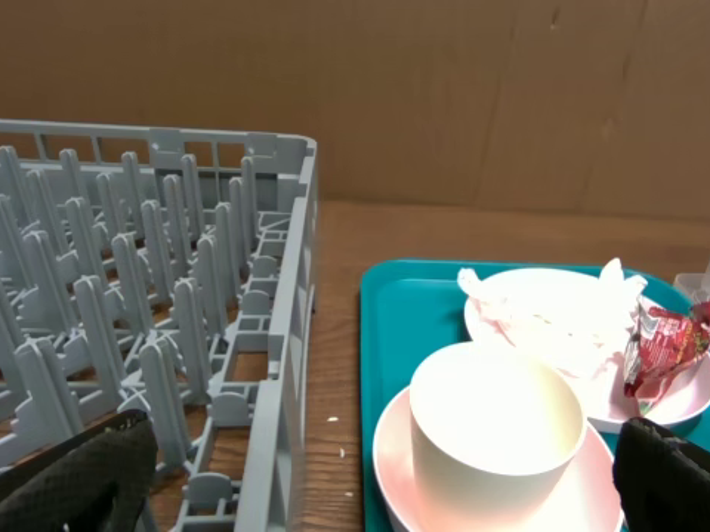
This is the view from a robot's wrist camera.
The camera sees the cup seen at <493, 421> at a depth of 21 centimeters.
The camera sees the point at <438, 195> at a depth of 61 centimeters.
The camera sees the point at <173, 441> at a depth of 25 centimeters.
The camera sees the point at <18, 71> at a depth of 55 centimeters.
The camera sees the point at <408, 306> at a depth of 42 centimeters.
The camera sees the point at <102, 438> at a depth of 8 centimeters.
